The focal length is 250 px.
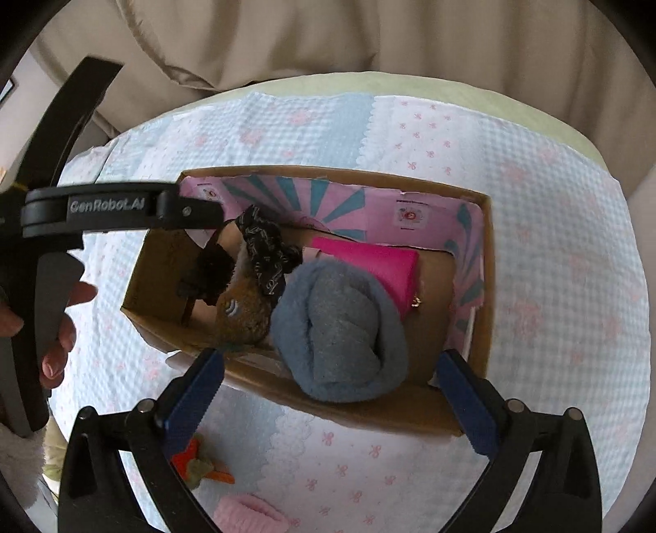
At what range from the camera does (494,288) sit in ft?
0.43

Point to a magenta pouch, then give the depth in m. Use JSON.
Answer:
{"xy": [369, 262], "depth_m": 0.216}

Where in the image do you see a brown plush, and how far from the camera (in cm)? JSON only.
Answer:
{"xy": [242, 311], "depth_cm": 22.3}

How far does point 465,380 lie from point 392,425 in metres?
0.06

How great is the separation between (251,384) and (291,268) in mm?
110

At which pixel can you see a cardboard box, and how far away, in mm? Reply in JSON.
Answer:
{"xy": [369, 414], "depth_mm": 124}

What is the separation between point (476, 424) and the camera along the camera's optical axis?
68mm

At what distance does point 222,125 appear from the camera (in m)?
0.42

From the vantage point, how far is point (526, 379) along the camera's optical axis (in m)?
0.18

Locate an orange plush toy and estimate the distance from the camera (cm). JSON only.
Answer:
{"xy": [197, 463], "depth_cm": 18.7}

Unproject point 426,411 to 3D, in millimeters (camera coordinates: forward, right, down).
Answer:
(130, 59, 81)

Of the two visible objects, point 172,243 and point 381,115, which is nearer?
point 172,243

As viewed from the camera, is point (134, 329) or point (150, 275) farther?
point (134, 329)

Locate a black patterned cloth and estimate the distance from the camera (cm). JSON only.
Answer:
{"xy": [267, 250], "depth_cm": 22.5}

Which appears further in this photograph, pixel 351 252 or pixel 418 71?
pixel 418 71

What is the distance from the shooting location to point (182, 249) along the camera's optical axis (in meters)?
0.25

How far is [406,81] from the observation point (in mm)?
376

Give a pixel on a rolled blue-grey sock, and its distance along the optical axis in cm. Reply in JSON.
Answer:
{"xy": [340, 332], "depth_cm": 12.3}

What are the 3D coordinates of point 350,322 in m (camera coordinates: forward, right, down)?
(0.127, 0.011, 0.022)

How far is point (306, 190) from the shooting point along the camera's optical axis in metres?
0.21

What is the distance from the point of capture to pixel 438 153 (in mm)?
290

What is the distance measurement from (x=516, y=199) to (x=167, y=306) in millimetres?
438

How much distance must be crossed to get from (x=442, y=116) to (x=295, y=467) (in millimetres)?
508
